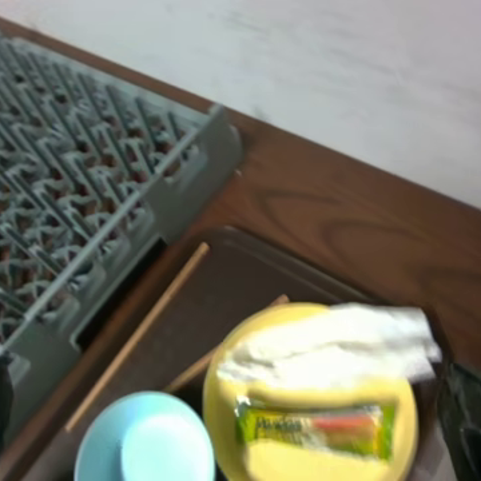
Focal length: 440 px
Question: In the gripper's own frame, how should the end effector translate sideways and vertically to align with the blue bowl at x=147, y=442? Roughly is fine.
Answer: left: 69 mm, then down: 270 mm

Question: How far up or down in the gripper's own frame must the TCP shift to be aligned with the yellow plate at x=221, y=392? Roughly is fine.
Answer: down: 232 mm

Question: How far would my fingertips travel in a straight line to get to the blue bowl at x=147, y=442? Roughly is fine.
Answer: 352 mm

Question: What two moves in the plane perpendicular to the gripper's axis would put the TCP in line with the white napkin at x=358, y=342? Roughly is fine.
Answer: right: 124 mm, then down: 176 mm

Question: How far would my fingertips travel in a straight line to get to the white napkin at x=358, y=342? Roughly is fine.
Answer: 327 mm

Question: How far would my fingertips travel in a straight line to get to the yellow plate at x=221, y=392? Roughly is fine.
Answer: 335 mm

